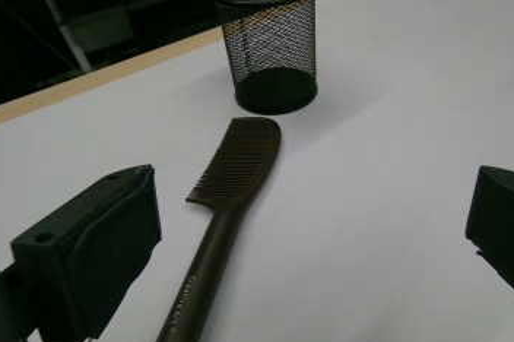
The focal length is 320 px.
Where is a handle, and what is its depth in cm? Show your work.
Pixel: (184, 325)
Endpoints: (185, 274), (216, 288)
Size in the image = √((216 − 185)² + (288 − 274)²) = 34 px
Physical size ≈ 1.7 cm
Depth = focal length × physical size / size in the image = 320 × 1.7 / 34 = 16.0 cm
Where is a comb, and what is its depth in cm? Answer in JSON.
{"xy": [232, 179], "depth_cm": 22.7}
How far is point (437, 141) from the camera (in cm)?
25.5
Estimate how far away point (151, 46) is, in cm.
102.9
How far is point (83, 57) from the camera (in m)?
1.402
